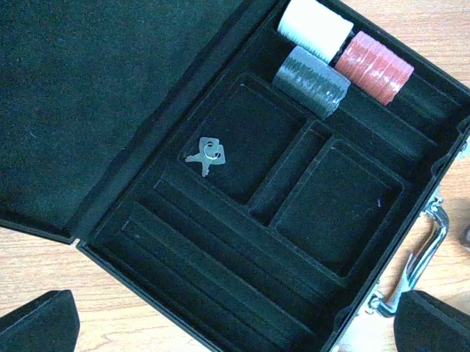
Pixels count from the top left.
From the wrist camera's view, on which side of the gripper, left or right, could another object sit while sharing the lid located at (68, 60)'s side?
=> left
If the handle located at (417, 262) slid into the lid located at (68, 60), which way would the lid located at (68, 60) get knocked from the camera's view, left or right?
=> left
If a depth map placed the handle located at (417, 262) at the distance where the lid located at (68, 60) really is, would the mapped distance for the handle located at (417, 262) be too high or too low?
=> too low
